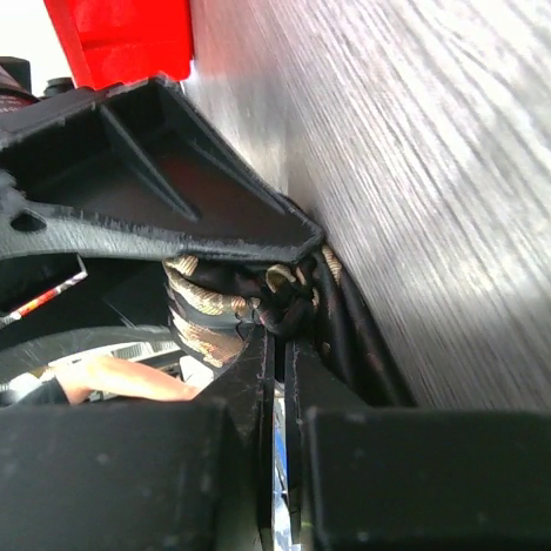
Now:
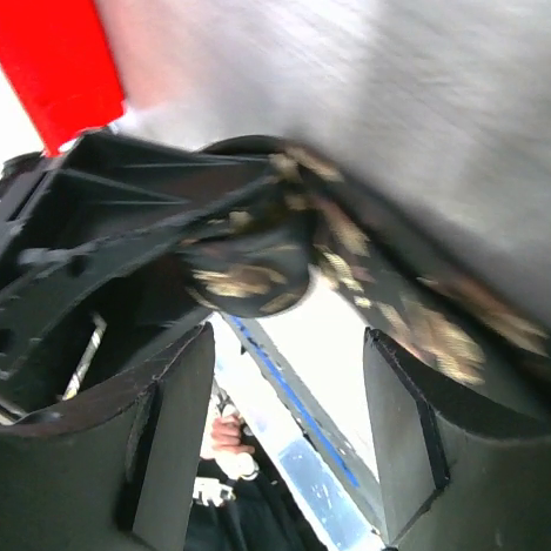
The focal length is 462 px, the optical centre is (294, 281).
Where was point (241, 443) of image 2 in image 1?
hidden
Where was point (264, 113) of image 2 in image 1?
[346, 209]
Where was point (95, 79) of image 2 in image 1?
[162, 28]
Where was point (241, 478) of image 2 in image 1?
hidden
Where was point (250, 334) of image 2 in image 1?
hidden
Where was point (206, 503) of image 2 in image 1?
hidden
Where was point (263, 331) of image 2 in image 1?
hidden
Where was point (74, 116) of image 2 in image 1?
[126, 67]
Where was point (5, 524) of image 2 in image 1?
on the gripper
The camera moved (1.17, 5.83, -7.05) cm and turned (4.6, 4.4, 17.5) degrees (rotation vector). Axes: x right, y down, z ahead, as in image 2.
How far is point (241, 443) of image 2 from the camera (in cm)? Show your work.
Match in image 1: hidden, so can't triangulate
Depth by eye ≈ 95.9 cm
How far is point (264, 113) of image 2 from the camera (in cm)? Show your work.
Match in image 1: (346, 209)
Lens distortion: small
With the camera's turn undone = (346, 209) rotated by (-4.6, -4.4, -17.5) degrees = (292, 240)
Disparity in y = 240 − 113 = 127 px
Pixels from centre = 240 − 281 = -41 px
Depth = (focal length × move down − pixels from centre × move ahead) / disparity = (462 × 5.83 − (-41) × (-7.05)) / 127 = (2693.46 − 289.05) / 127 = 2404.41 / 127 = 18.9 cm
